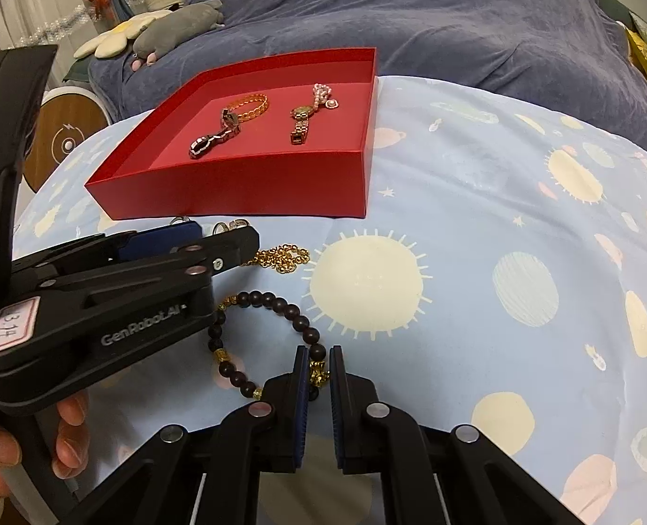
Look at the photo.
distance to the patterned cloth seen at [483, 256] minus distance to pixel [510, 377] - 0.041 m
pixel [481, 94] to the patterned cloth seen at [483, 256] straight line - 0.251 m
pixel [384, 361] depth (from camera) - 0.127 m
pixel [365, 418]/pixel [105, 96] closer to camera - Pixel [365, 418]
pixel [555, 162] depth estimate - 0.192 m
